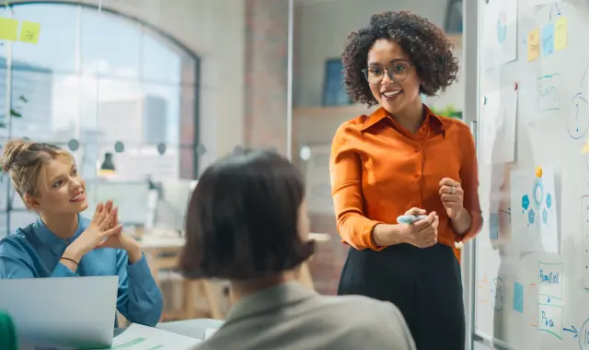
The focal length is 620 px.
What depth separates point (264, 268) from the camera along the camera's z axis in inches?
30.1

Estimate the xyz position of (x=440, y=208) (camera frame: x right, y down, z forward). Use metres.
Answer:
(0.34, 0.08, 1.45)

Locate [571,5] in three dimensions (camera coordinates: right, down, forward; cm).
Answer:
(63, -39, 142)

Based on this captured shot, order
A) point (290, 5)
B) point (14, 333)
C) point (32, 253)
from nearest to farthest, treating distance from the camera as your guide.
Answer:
1. point (14, 333)
2. point (32, 253)
3. point (290, 5)

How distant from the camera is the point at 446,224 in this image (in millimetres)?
1463

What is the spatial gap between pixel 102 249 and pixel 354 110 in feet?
2.34

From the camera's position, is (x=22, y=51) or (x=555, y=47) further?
(x=22, y=51)

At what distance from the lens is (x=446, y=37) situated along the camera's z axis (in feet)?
5.02

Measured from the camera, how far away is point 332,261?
1522 millimetres

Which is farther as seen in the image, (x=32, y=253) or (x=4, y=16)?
(x=4, y=16)

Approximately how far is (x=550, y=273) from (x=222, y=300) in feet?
3.22

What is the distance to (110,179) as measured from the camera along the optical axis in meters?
1.80

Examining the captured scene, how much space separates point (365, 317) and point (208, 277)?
199 mm

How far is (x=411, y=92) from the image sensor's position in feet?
4.78

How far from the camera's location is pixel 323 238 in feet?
3.90

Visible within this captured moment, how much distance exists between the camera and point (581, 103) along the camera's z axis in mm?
1373

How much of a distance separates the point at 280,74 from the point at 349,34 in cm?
21

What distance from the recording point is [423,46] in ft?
4.69

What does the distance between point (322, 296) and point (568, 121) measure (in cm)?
93

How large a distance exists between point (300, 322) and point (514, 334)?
3.83 feet

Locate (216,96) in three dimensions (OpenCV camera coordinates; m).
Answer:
(-0.21, -0.21, 1.66)

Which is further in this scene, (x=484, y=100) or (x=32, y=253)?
(x=484, y=100)

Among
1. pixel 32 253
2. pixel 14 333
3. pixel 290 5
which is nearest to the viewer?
pixel 14 333
